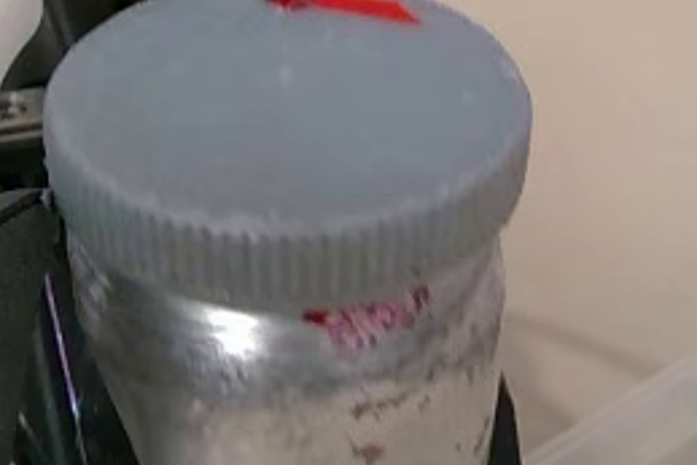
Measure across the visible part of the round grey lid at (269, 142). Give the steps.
True size: about 4.5 cm
Opposite edges: (47, 142), (528, 142)
Size in the image = 528 - 47 = 481 px
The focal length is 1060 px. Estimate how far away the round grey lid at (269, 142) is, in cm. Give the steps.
Distance from the camera = focal length * true size / size in the image = 1060 * 4.5 / 481 = 9.9 cm
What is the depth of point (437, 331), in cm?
10.1
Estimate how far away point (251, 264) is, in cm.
8.7
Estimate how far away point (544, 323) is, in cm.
32.7
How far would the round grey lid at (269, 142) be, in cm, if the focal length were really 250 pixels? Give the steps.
Distance from the camera = focal length * true size / size in the image = 250 * 4.5 / 481 = 2.3 cm
